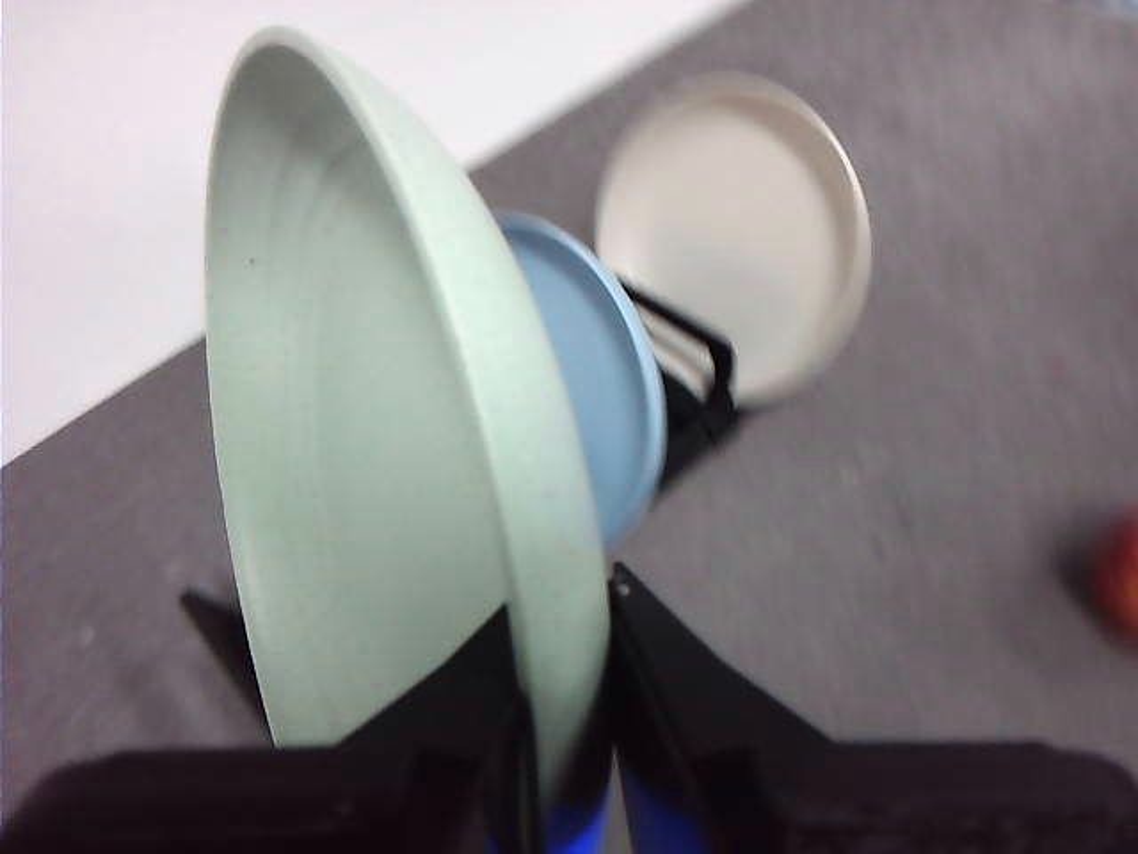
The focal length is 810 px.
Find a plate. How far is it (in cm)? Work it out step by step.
Position in the image: (733, 214)
Edges: (641, 116), (849, 331)
Size in the image = sqrt((849 - 641)^2 + (331 - 116)^2) = 299 px
Actual size: about 19.4 cm
Distance from the camera = focal length * actual size / size in the image = 810 * 19.4 / 299 = 52.6 cm
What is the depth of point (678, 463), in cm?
52.2
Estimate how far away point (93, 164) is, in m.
0.567
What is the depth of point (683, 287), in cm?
55.1
